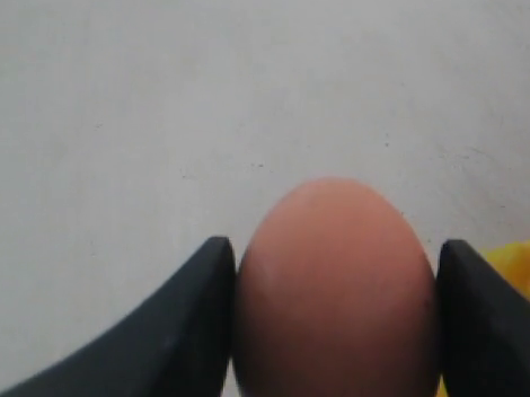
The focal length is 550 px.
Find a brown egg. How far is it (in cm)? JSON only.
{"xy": [336, 342], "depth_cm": 9.0}
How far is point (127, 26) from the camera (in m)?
0.38
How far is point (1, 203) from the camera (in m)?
0.28
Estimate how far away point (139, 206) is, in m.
0.26
